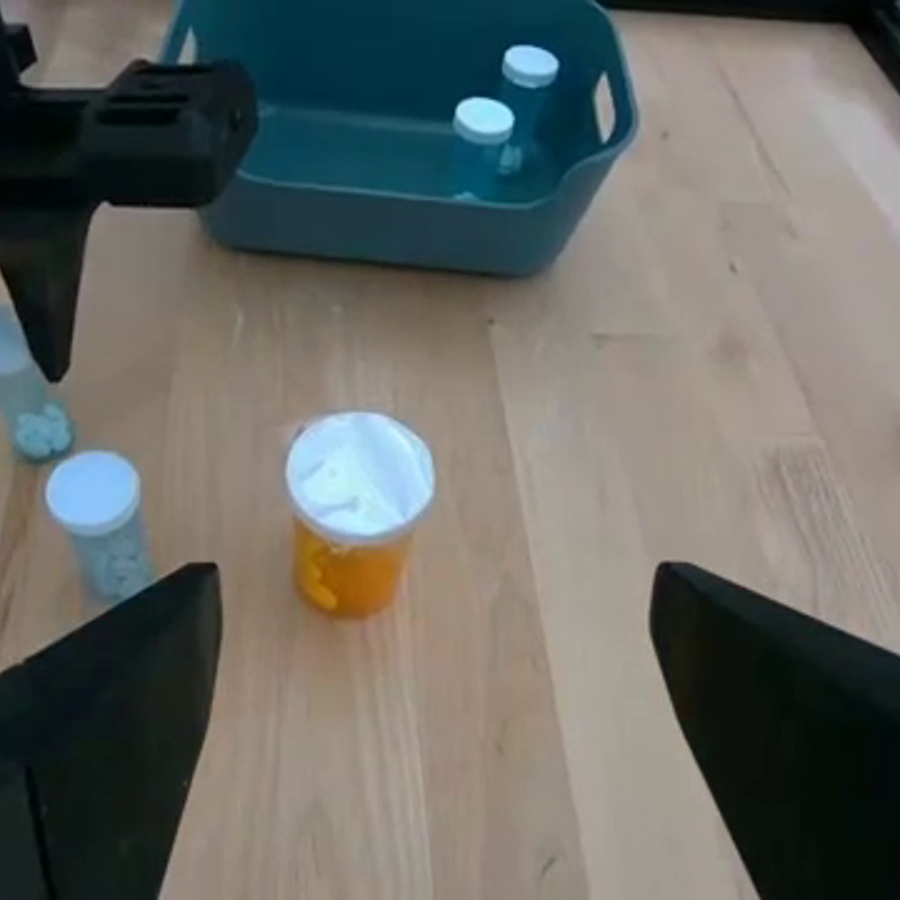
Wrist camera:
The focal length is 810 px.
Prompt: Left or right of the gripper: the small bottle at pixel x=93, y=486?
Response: left

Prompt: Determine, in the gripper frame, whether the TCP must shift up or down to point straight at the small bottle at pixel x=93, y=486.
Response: down

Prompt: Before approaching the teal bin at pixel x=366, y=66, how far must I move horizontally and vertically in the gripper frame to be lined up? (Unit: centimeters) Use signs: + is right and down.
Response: [-0.6, -9.8]

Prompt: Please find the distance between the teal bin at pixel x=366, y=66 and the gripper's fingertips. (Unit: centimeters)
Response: 39.0

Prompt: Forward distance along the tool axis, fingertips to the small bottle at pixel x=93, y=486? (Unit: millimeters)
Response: 123

